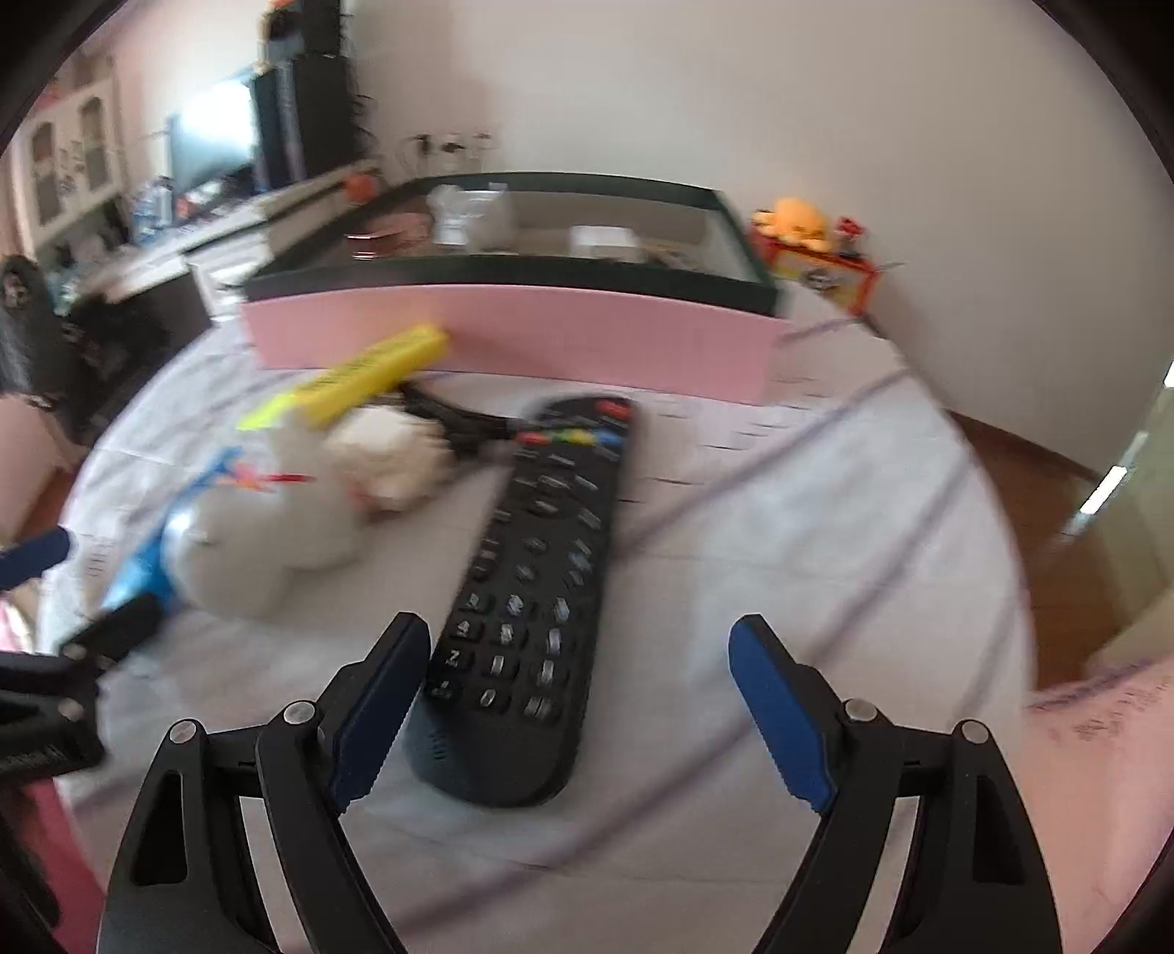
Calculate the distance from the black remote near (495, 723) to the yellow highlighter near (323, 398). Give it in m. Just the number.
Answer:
0.151
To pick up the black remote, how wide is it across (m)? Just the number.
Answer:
0.039
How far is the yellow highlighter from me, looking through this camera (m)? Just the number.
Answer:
0.170
